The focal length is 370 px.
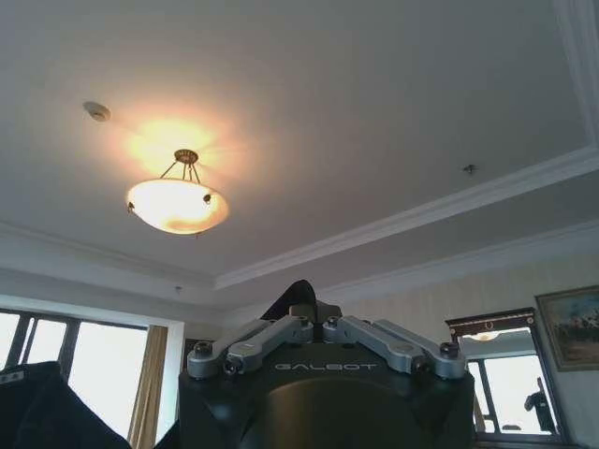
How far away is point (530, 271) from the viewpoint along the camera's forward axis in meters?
2.986

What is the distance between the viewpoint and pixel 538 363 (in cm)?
282.4

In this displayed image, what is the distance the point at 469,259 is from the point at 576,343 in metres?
0.955

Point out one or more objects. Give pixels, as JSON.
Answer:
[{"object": "similar black tuft", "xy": [292, 295]}]

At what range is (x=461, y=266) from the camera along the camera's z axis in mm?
3260

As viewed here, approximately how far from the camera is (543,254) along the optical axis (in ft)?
9.674

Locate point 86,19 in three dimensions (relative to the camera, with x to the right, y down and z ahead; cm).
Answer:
(-80.6, -80.4, 140.2)

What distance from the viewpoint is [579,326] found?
2709mm

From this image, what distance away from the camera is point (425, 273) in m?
3.441

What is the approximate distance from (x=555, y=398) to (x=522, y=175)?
1719 mm

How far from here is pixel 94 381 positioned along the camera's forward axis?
409.3 centimetres

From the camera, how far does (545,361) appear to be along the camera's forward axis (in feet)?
9.212

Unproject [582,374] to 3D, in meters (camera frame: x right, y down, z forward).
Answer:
(2.099, 1.080, 2.660)
